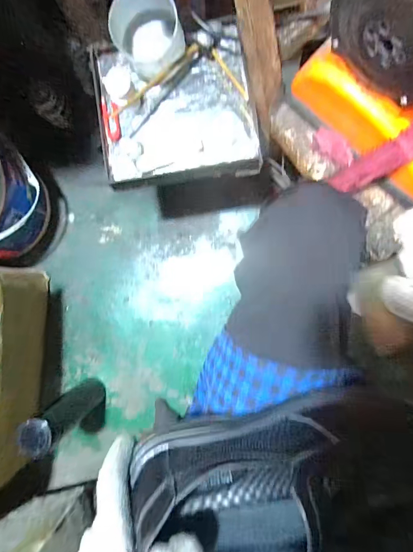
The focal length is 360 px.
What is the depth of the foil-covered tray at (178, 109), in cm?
52.4
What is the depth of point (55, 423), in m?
0.64
